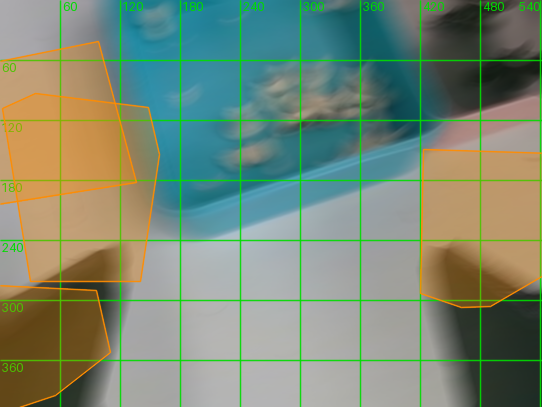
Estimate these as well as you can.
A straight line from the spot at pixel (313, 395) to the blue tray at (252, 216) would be 12 centimetres long.
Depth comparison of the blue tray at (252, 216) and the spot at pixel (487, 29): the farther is the spot at pixel (487, 29).
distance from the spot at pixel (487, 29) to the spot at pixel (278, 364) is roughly 30 centimetres
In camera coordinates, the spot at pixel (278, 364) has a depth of 34 centimetres.
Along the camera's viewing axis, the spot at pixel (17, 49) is 42 centimetres out.
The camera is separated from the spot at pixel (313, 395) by 34 centimetres.
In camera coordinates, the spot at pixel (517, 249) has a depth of 36 centimetres.
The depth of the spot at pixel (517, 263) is 36 centimetres.
